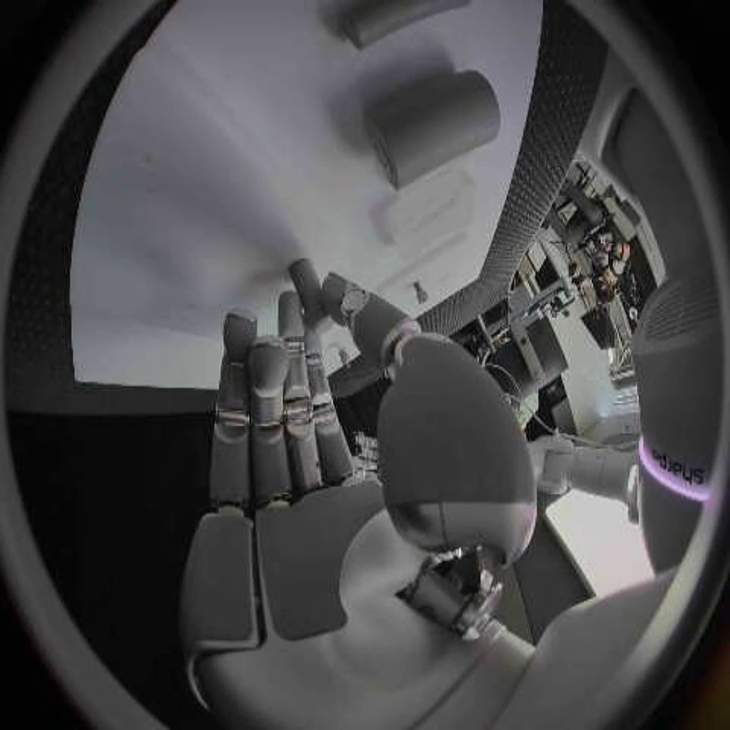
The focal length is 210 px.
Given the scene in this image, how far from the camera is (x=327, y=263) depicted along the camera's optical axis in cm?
15.0

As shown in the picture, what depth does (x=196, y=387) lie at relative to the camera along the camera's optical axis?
0.203 meters

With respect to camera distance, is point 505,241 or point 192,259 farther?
point 505,241

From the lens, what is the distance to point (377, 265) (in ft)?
0.594

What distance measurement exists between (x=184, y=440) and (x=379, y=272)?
37.3 centimetres

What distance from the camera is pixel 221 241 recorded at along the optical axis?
0.085 metres

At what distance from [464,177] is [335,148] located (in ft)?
0.361

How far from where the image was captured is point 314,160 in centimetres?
8.1

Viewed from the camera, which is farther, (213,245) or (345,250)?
(345,250)

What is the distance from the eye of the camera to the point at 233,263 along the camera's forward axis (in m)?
0.101

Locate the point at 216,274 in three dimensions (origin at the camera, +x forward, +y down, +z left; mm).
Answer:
(99, -42, 84)

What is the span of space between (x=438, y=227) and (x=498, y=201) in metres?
0.082

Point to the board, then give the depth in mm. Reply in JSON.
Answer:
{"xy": [212, 213], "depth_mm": 71}

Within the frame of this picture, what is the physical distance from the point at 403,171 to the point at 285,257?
0.268ft

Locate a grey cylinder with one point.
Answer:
(431, 125)

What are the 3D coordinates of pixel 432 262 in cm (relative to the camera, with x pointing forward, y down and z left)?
(21.0, -9.1, -8.2)

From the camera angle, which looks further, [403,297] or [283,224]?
[403,297]

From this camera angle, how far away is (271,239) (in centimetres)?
10.3

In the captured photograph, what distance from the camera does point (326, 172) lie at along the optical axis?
0.294 feet
